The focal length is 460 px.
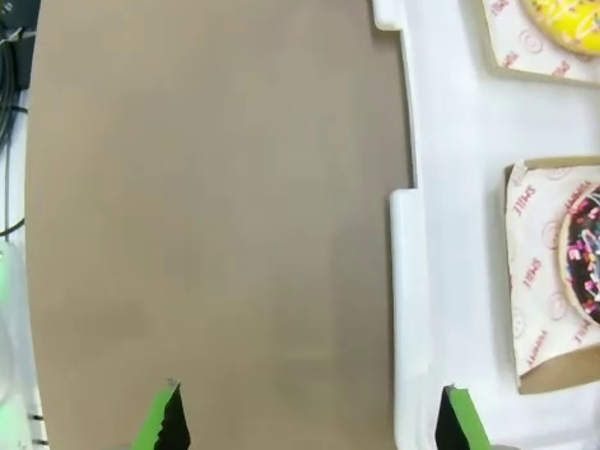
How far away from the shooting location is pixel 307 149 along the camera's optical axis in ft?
0.930

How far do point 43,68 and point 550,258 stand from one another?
37.7cm

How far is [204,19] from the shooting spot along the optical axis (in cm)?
28.9

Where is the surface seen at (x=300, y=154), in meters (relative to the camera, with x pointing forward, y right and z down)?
(0.283, 0.000, -0.044)

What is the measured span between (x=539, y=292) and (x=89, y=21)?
0.363 m

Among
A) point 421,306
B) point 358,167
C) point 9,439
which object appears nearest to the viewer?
point 421,306

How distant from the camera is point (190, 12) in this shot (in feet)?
0.949

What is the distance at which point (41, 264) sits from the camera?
28.1cm

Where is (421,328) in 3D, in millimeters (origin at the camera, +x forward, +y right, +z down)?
(255, 70, 59)

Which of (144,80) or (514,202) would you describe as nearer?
(514,202)

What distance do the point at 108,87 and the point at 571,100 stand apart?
1.043 feet

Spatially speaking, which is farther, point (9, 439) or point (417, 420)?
point (9, 439)

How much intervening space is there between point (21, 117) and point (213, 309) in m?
0.351

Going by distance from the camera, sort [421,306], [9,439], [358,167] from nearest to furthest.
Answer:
1. [421,306]
2. [358,167]
3. [9,439]

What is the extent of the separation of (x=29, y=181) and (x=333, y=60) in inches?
8.78

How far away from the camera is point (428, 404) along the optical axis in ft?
0.873

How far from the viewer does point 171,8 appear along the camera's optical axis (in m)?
0.290

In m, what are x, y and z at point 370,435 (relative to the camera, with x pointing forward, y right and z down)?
(0.275, 0.047, 0.136)

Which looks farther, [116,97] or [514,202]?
[116,97]

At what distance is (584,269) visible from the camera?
23.5 cm

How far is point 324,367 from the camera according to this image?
0.277 meters

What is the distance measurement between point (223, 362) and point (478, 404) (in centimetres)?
16.9

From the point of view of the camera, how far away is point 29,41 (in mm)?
431
